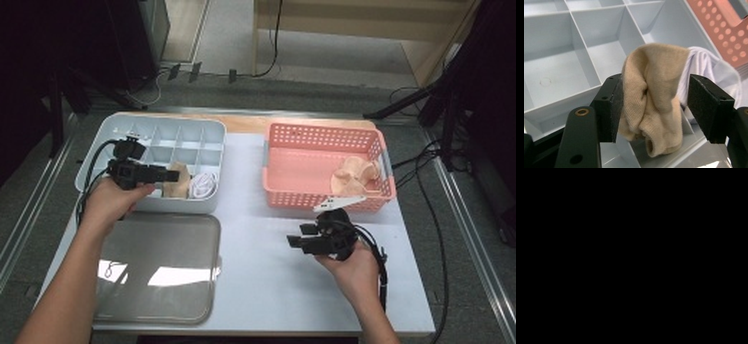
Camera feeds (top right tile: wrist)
nearest to cam (pixel (587, 36)|the crumpled beige sock at pixel (653, 101)) - The crumpled beige sock at pixel (653, 101).
viewer distance to the white divided box at pixel (556, 70) - 18 centimeters.
point-to-point distance the crumpled beige sock at pixel (653, 101)–the white divided box at pixel (556, 70) - 13 centimeters.
pixel (666, 68) range from camera - 9 centimeters.
more distant: pixel (592, 43) or pixel (689, 119) - Pixel (592, 43).
camera range to pixel (641, 149) - 17 centimeters.
distance from camera to pixel (664, 138) - 11 centimeters.
